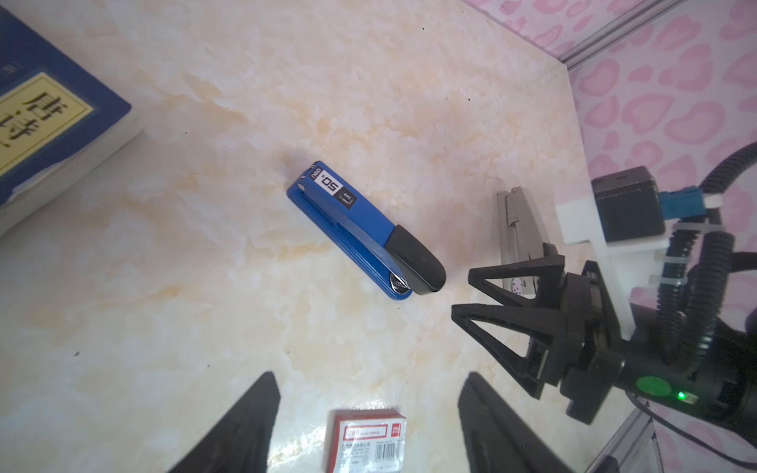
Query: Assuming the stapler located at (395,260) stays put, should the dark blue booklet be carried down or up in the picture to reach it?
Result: Down
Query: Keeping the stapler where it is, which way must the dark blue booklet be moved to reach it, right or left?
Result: Right
